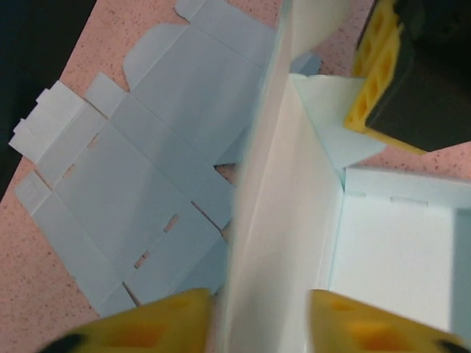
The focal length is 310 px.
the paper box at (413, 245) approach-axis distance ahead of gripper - 4.8in
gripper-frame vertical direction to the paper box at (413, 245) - down
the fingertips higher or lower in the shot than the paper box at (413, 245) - lower
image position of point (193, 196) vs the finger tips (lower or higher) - higher
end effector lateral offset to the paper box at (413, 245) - 4.5in right
